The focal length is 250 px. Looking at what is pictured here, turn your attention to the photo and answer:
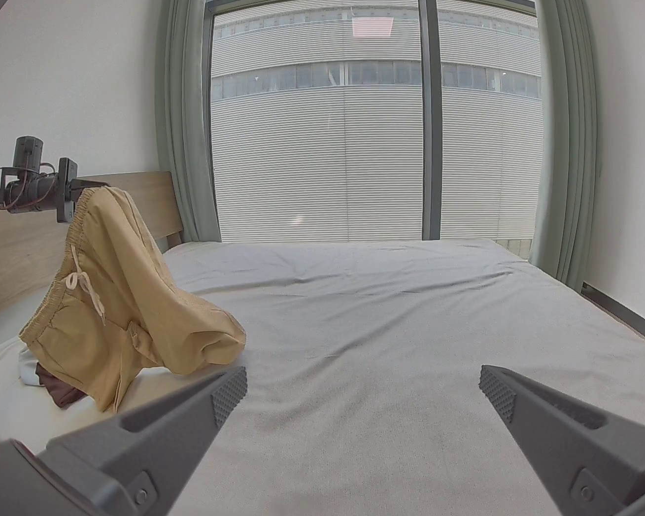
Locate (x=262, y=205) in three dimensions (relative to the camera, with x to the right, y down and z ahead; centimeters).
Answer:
(-39.1, -33.3, 162.8)

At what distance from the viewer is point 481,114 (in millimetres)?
1177

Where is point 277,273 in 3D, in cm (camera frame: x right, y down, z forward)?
(-18.3, 6.4, 105.0)

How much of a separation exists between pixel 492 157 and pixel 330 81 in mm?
1085

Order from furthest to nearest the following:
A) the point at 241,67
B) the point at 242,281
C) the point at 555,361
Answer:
1. the point at 241,67
2. the point at 242,281
3. the point at 555,361

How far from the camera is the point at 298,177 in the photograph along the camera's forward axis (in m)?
1.548

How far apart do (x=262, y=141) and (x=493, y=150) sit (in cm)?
142.7

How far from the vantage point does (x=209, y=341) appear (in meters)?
0.468

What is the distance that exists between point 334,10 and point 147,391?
6.587 ft

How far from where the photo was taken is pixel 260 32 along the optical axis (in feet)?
4.293

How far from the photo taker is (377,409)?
1.316 ft

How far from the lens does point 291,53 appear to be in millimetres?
1327

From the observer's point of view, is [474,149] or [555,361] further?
[474,149]

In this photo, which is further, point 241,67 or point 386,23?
point 241,67

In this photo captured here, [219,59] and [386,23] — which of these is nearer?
[386,23]

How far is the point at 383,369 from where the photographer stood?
1.613 ft

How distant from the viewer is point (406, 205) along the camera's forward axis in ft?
4.947

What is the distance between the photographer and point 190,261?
49.98 inches

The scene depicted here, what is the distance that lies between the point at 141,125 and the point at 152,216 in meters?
0.570

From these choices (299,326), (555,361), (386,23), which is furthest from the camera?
(386,23)

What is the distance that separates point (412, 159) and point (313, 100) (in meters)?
0.711

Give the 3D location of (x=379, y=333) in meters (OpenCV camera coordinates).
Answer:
(0.137, 0.189, 0.616)

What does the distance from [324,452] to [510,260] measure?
43.11 inches
